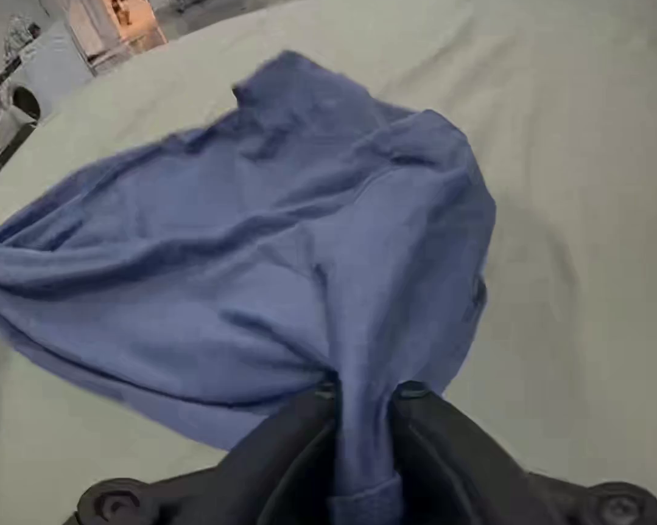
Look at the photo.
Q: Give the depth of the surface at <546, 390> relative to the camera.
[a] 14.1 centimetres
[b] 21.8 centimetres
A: [a]
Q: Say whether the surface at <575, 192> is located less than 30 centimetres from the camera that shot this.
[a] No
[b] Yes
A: [b]
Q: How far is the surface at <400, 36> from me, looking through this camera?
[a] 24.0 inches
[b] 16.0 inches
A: [b]
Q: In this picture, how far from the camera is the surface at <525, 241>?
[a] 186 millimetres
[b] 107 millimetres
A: [a]
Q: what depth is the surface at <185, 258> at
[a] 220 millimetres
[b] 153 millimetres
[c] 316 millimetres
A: [a]
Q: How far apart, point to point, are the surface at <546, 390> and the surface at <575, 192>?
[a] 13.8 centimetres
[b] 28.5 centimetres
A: [a]
